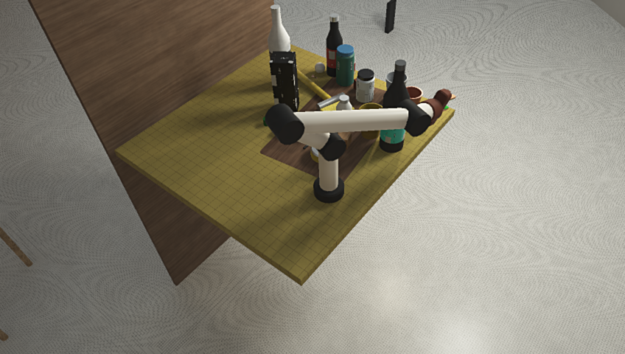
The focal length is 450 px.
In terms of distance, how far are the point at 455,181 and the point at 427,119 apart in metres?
1.477

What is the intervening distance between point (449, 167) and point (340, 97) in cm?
137.4

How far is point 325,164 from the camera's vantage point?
1.195 meters

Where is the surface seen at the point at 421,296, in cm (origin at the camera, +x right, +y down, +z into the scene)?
(49.0, 54.0, 204.8)

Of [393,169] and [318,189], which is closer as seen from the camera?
[318,189]

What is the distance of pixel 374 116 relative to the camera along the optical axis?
1098 millimetres

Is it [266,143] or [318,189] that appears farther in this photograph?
[266,143]

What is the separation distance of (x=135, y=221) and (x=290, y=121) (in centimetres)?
170.2

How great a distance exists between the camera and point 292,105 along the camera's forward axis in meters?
1.533

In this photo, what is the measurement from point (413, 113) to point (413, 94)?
43.6 centimetres

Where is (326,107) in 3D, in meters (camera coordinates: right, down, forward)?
(0.049, -0.235, 1.533)

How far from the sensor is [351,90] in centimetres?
164.5

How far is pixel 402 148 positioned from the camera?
142.5 centimetres

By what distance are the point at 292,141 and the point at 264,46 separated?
0.963m

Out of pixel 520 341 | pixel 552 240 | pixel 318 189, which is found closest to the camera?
pixel 318 189

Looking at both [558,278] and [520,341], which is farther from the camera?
[558,278]

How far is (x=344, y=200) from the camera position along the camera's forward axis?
1.291 meters

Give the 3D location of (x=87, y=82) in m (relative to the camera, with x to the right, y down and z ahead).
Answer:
(-0.661, -0.278, 1.333)

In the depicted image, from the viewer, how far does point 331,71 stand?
1.688 metres

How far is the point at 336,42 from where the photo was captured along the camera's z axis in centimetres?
160.1

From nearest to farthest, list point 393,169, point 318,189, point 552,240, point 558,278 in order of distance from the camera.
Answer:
point 318,189 → point 393,169 → point 558,278 → point 552,240

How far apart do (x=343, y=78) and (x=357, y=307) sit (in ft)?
3.343

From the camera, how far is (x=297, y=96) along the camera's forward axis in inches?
60.92
